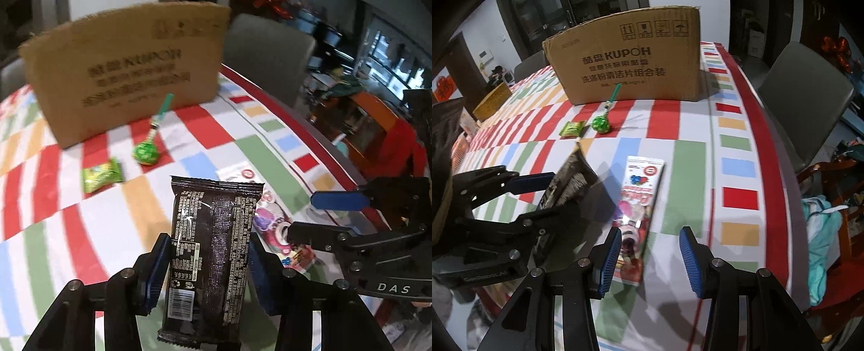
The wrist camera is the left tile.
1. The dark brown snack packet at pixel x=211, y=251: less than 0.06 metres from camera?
No.
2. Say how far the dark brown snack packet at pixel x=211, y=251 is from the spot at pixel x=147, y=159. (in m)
Approx. 0.114 metres.
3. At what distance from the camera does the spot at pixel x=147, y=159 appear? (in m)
Approx. 0.178 metres.
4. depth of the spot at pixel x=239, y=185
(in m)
Approx. 0.121 metres.
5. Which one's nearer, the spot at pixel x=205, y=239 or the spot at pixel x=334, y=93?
The spot at pixel x=205, y=239.
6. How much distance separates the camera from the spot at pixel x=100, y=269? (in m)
Approx. 0.122 metres.
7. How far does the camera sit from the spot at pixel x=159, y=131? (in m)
Approx. 0.223 metres.
